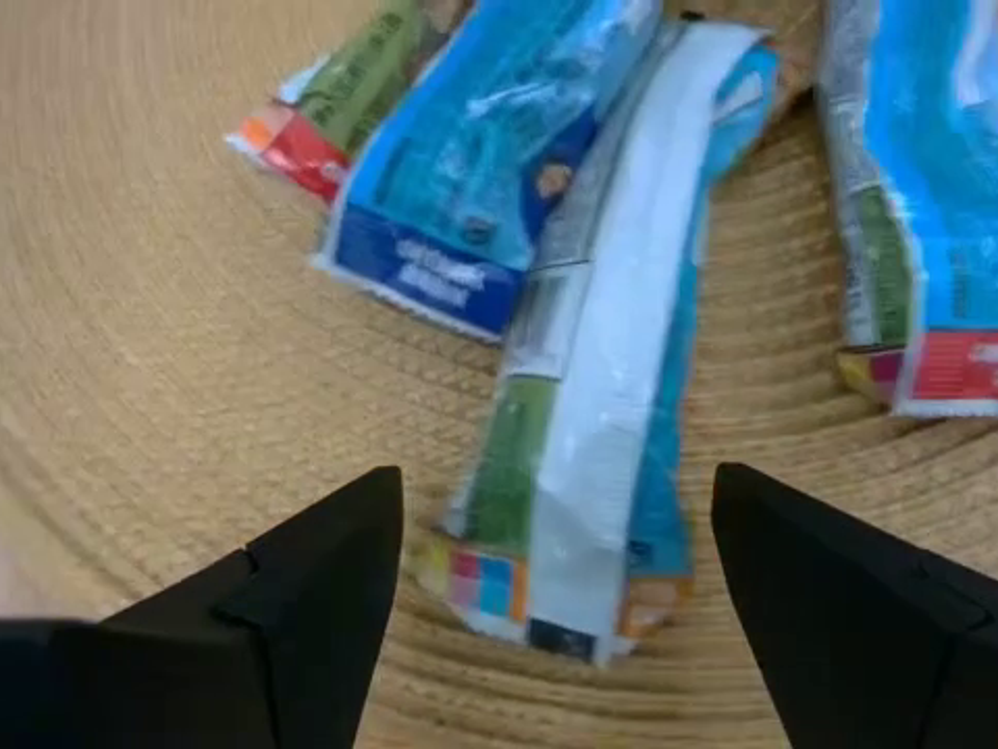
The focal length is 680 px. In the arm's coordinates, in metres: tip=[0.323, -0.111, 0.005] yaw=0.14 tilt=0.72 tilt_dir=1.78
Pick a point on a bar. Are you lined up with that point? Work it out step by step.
Bar: pixel (591, 396)
Where the gripper would land if lowered straight down: (564, 499)
Gap right in the picture: about 0.004 m
Gap up in the picture: about 0.013 m
Picture right, in the arm's axes = (cos(yaw), sin(yaw)) = (cos(0.14), sin(0.14)) = (0.990, 0.140)
Picture up, in the arm's axes = (-sin(yaw), cos(yaw)) = (-0.140, 0.990)
Move = gap right * picture right + gap up * picture up = 0.004 * (0.990, 0.140) + 0.013 * (-0.140, 0.990) = (0.002, 0.013) m
Goal = tip + move = (0.323, -0.111) + (0.002, 0.013) = (0.325, -0.098) m
Length of the move = sqrt(0.002^2 + 0.013^2) = 0.013 m
Lined up (within 0.02 m)? 0.013 < 0.02, so yes
